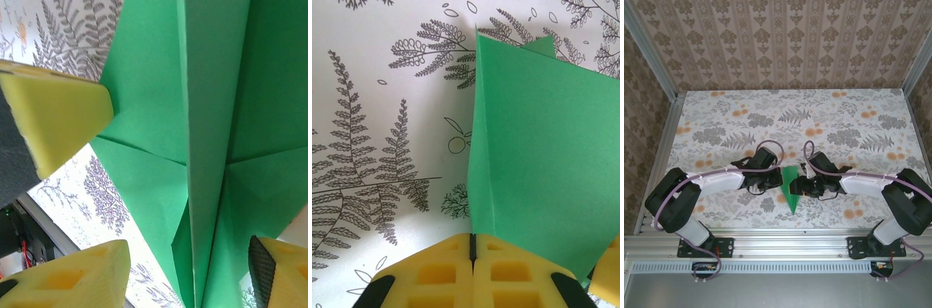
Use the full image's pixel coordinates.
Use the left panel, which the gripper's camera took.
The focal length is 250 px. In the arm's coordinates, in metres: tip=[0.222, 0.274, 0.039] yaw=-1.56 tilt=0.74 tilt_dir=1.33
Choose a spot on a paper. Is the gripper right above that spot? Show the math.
Paper: at (237, 128)
Where the gripper would land: (225, 223)
Gap right in the picture ≈ 0.003 m
Gap up in the picture ≈ 0.043 m
Picture right, in the arm's axes = (cos(yaw), sin(yaw)) = (cos(-1.56), sin(-1.56)) = (0.011, -1.000)
Picture up, in the arm's axes = (-sin(yaw), cos(yaw)) = (1.000, 0.011)
Move = gap right × picture right + gap up × picture up = 0.003 × (0.011, -1.000) + 0.043 × (1.000, 0.011) = (0.043, -0.003) m
Goal = tip + move = (0.222, 0.274) + (0.043, -0.003) = (0.265, 0.271) m
Length of the move = √(0.043² + (-0.003)²) = 0.043 m
Lined up (within 0.02 m)? 0.043 ≥ 0.02, so no
